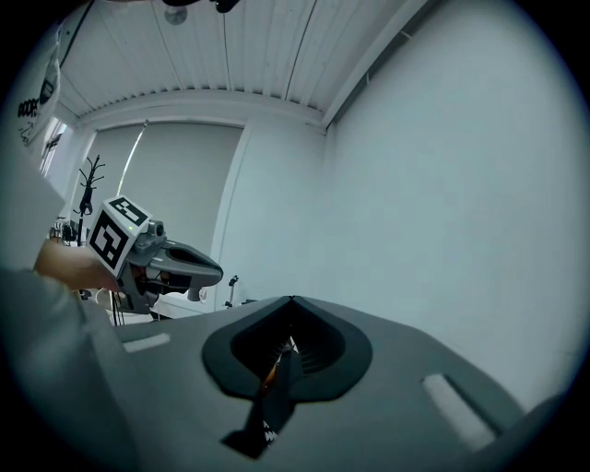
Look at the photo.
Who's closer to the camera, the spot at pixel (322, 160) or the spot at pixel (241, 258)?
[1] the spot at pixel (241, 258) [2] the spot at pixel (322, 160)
[1]

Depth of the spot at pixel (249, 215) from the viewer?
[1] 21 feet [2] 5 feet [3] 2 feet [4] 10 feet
[2]

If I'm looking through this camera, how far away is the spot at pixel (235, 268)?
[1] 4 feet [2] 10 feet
[1]

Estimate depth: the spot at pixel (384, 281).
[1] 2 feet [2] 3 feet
[1]

